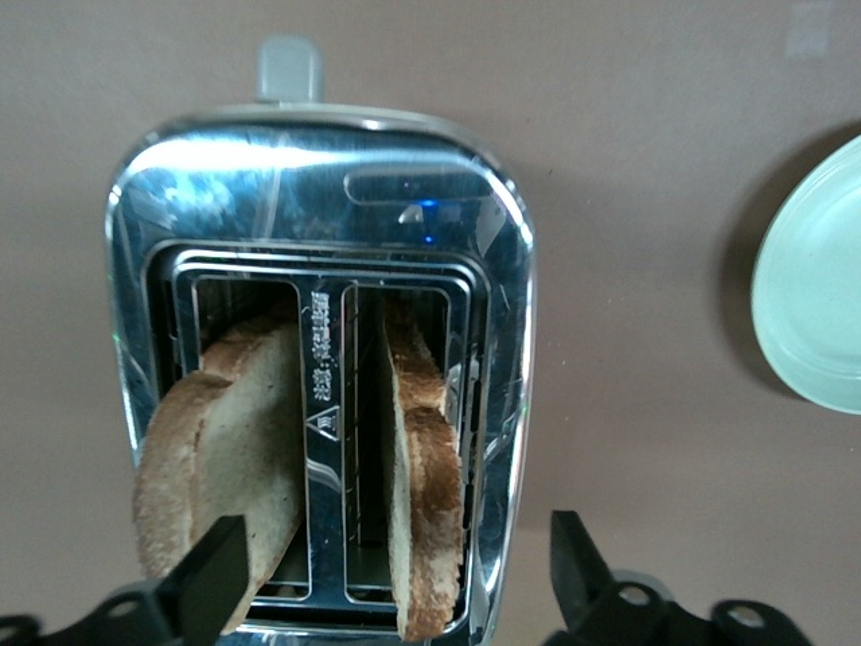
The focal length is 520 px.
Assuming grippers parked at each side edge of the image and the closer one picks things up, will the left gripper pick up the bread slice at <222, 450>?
yes
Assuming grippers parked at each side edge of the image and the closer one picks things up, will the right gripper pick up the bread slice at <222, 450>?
no
